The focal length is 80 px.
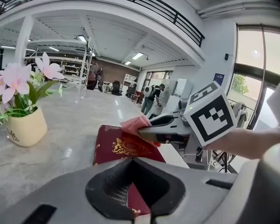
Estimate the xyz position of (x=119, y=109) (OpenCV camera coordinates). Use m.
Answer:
(-0.135, -0.017, 0.541)

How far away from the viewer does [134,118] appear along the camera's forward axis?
0.676 ft

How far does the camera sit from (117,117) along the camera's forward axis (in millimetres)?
414

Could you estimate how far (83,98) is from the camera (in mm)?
509

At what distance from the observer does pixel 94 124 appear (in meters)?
0.29

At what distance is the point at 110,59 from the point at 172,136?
631.4 centimetres

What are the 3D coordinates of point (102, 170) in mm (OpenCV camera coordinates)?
(-34, 55, 61)

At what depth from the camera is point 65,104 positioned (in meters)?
0.33

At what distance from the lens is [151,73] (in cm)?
504.3

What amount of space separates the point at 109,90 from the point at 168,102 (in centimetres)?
325.3

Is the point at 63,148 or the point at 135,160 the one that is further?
the point at 63,148

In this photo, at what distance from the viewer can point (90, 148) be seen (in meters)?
0.18

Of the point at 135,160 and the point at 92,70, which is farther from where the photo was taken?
the point at 92,70

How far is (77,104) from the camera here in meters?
0.39

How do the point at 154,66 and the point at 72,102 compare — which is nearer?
the point at 72,102

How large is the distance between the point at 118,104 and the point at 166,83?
311.4cm

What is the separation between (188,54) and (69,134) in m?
3.13
